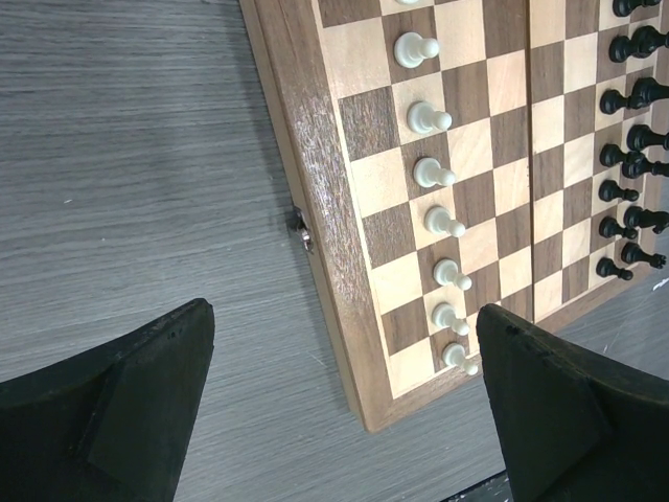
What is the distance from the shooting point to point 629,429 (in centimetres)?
6.5

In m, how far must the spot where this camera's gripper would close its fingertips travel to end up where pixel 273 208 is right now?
0.107

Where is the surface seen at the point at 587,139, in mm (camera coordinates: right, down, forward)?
(169, -74, 293)

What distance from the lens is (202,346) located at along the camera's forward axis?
0.452 ft

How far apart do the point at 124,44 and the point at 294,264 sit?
132mm

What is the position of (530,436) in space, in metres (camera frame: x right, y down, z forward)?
(0.046, 0.043, 0.102)

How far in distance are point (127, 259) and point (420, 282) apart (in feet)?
0.521

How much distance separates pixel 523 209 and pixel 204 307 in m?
0.220

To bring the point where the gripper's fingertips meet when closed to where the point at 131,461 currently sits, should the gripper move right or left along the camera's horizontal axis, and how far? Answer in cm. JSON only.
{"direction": "left", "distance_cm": 4.5}

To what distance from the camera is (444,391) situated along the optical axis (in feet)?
1.006

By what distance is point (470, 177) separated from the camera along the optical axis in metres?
0.259

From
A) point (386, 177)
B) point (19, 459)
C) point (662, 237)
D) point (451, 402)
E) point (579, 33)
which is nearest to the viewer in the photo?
point (19, 459)

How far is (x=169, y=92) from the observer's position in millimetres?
205

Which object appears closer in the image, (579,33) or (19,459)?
(19,459)

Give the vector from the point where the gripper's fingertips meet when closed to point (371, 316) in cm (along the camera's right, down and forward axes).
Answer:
(1.8, 1.9, 11.0)

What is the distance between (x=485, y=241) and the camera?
0.917 ft

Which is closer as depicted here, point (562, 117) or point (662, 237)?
point (562, 117)

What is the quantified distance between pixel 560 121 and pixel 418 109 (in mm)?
113

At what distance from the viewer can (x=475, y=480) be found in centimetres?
40.0

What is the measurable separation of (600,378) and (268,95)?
18.5 centimetres

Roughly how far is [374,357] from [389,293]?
41mm

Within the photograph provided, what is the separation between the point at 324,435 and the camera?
12.04 inches

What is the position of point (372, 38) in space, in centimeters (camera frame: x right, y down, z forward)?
(1.8, -9.9, 20.9)

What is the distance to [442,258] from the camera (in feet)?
0.883

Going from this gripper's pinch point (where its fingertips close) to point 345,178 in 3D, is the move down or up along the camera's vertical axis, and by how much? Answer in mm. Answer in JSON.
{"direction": "up", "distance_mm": 55}

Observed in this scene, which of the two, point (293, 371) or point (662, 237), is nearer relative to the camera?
point (293, 371)

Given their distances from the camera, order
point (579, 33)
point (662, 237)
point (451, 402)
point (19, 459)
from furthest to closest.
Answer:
1. point (662, 237)
2. point (451, 402)
3. point (579, 33)
4. point (19, 459)
